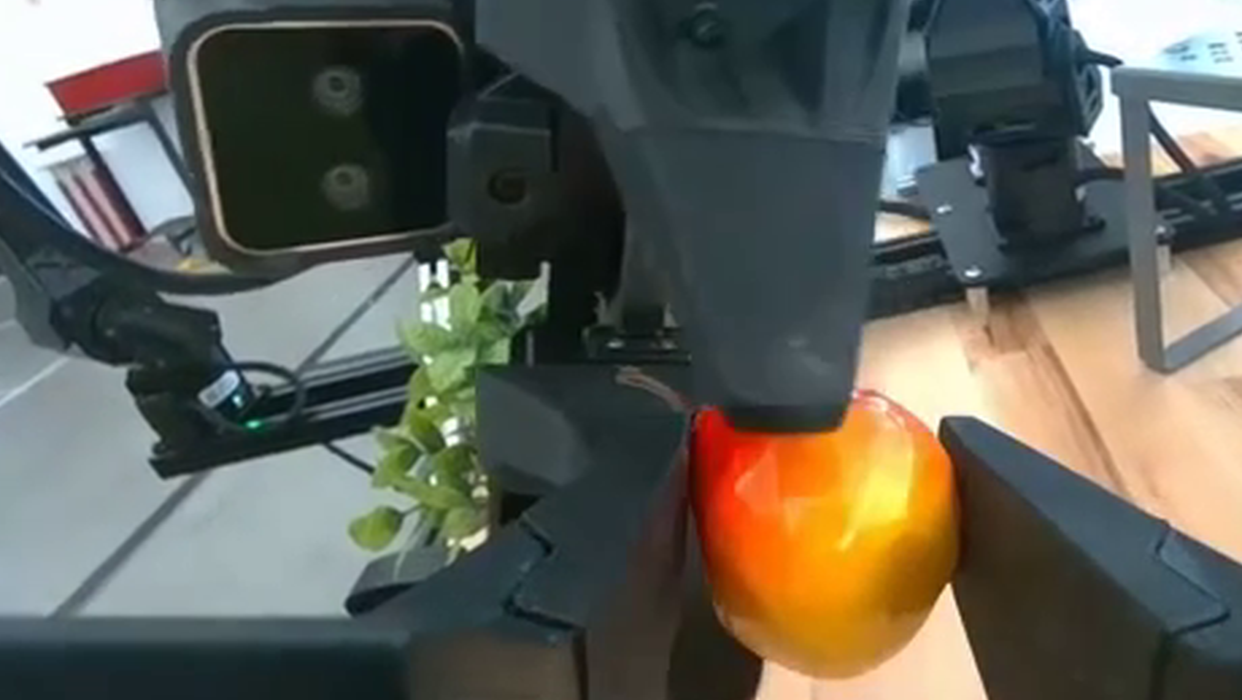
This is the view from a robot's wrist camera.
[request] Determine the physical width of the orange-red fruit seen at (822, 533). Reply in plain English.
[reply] About 0.026 m.
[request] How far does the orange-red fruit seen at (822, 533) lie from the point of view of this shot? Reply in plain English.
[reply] Approximately 0.083 m.
